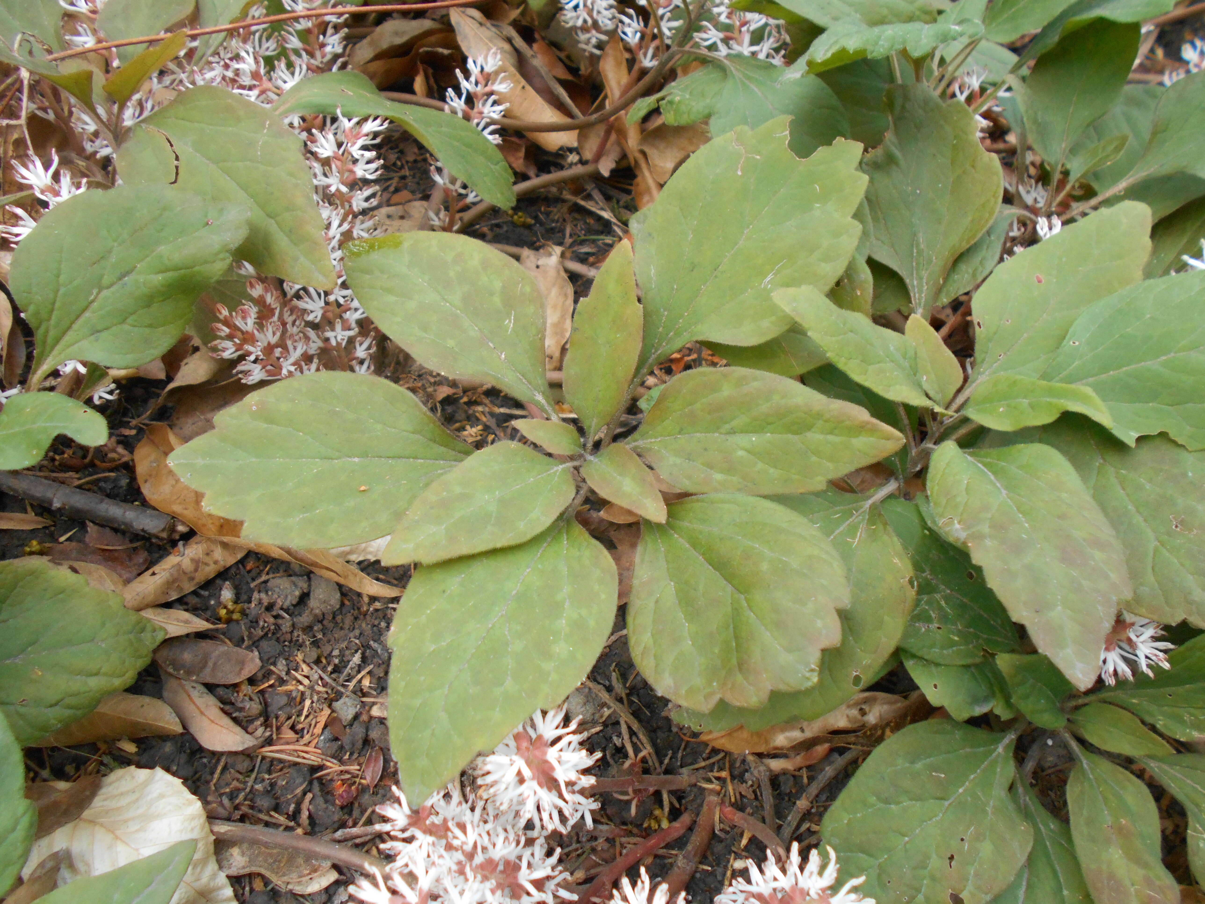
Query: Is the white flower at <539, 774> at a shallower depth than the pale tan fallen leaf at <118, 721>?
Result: yes
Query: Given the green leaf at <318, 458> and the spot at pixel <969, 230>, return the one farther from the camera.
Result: the spot at pixel <969, 230>
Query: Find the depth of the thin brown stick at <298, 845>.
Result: Depth: 254 mm.
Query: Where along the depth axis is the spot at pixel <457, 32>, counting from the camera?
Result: Close to 357 mm.
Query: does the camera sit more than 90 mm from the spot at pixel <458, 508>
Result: yes
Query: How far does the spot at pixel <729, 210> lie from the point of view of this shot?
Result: 258 mm or so.
